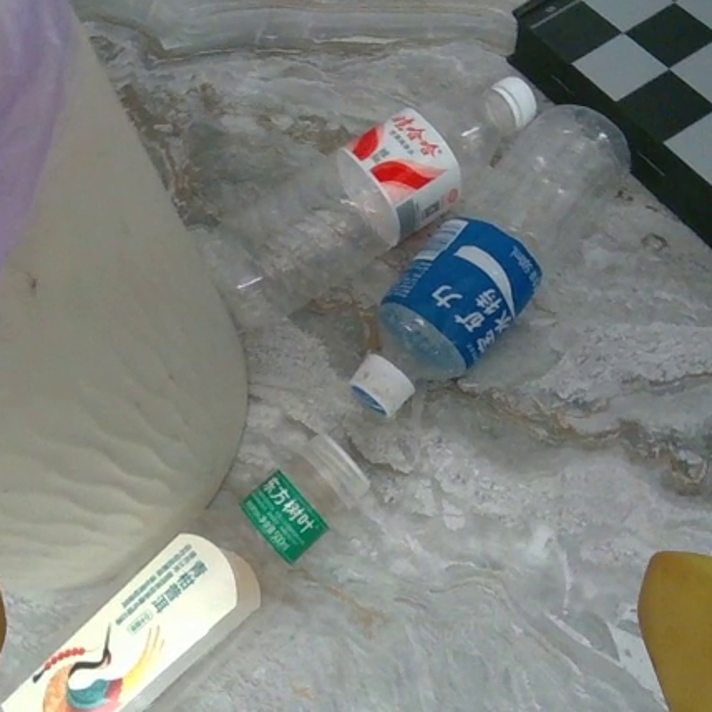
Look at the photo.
Query: As the camera sees it, on which side, right or left, is the orange-white bottle near <140, 643> free to be touched without a sideways swipe also catching the red-label bottle near <400, 161>?
1: right
2: left
Result: 2
Query: If the photo were cut along a vertical line running between the orange-white bottle near <140, 643> and the red-label bottle near <400, 161>, which piece would hold the orange-white bottle near <140, 643>, the left or right one?
1: left
2: right
Result: 1
